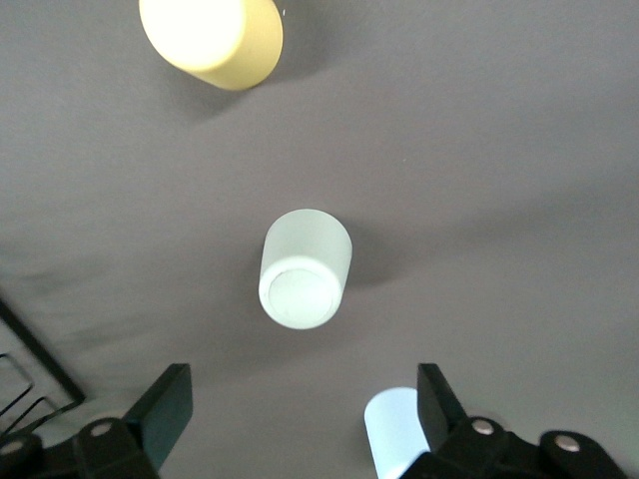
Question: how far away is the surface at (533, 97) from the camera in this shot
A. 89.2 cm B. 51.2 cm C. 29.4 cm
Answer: C

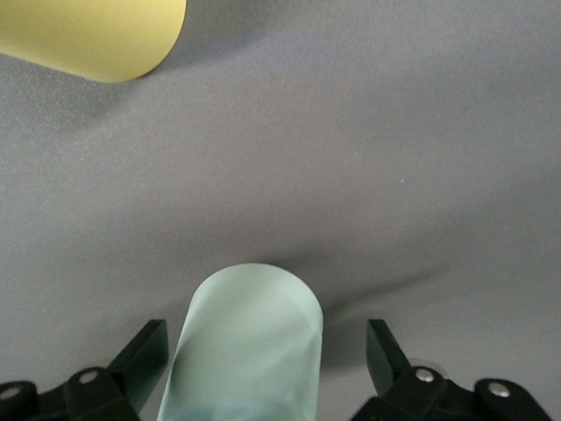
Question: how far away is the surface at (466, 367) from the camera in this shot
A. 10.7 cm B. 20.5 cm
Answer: B

